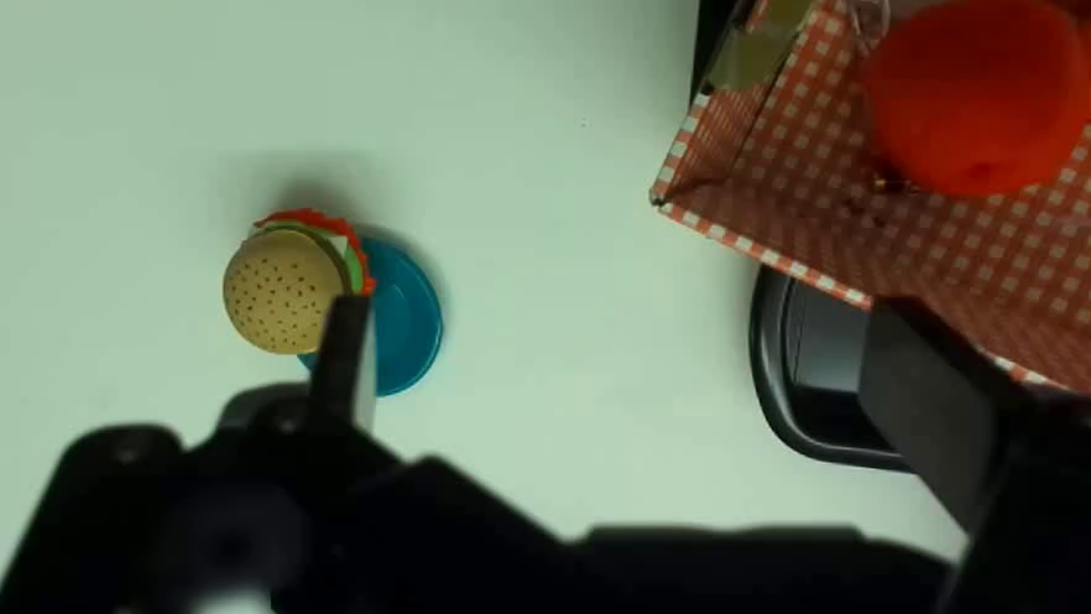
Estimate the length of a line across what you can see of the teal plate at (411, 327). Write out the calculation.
True span: about 8.6 cm
Edge pixels: (399, 242), (413, 385)
Apparent span = sqrt((413 - 399)^2 + (385 - 242)^2) = 144 px
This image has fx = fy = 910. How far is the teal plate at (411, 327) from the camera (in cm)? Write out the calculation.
Depth = focal length * true span / apparent span = 910 * 8.6 / 144 = 54.3 cm
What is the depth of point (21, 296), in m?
0.599
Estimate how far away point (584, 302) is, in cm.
50.5
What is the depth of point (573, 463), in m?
0.530
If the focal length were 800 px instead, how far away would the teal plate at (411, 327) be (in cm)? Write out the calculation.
Depth = focal length * true span / apparent span = 800 * 8.6 / 144 = 47.8 cm
